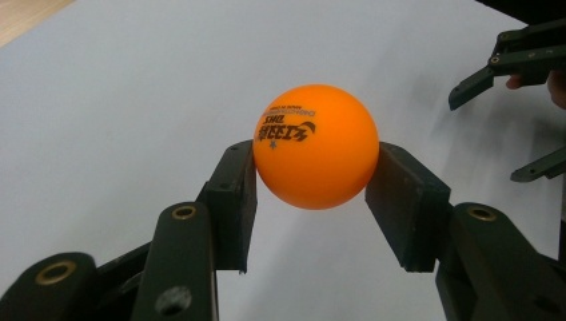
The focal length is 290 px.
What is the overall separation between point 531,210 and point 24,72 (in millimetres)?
458

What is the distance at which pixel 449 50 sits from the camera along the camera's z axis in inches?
13.14

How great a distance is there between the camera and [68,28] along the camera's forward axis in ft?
0.879

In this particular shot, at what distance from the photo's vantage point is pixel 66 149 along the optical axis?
22.1 cm

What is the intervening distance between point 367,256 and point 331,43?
21.9 centimetres

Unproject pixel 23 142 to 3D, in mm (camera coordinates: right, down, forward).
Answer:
(-197, -14, 218)

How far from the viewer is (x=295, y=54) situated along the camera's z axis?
296 mm

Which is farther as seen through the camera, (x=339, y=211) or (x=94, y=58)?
(x=94, y=58)

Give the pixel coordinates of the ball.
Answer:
(317, 146)

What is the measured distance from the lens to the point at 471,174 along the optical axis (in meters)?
0.267

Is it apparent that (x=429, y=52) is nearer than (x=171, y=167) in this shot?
No

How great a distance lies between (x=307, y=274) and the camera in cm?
20.8

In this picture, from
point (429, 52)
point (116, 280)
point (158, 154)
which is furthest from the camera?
point (429, 52)

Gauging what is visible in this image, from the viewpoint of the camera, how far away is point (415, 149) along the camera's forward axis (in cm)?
27.0

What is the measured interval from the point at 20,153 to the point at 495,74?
0.385 m

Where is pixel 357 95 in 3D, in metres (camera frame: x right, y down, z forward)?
(0.073, -0.064, 0.286)

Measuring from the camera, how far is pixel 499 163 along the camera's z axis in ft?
0.907

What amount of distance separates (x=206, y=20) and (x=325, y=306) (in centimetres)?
28.6
